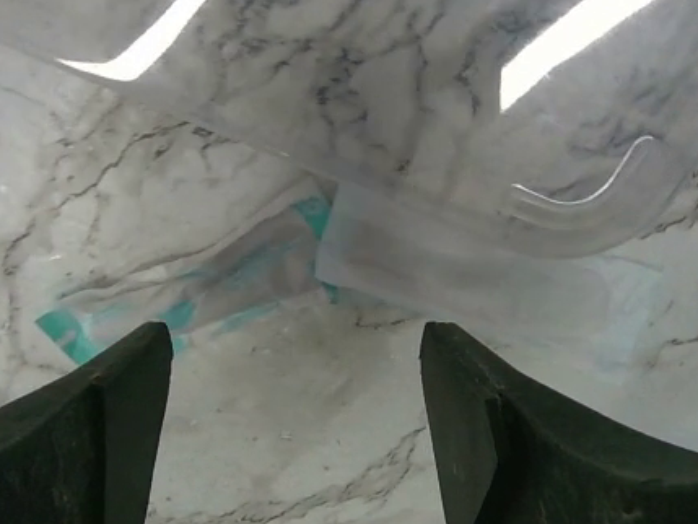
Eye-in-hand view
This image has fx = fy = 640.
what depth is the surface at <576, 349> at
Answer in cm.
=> Maybe 17.8 cm.
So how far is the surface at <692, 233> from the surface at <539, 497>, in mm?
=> 114 mm or so.
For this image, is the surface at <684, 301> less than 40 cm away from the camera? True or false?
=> true
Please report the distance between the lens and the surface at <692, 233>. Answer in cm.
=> About 16.3 cm.
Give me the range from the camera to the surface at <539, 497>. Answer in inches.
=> Its depth is about 3.0 in.
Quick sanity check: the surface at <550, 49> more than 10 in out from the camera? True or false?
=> false
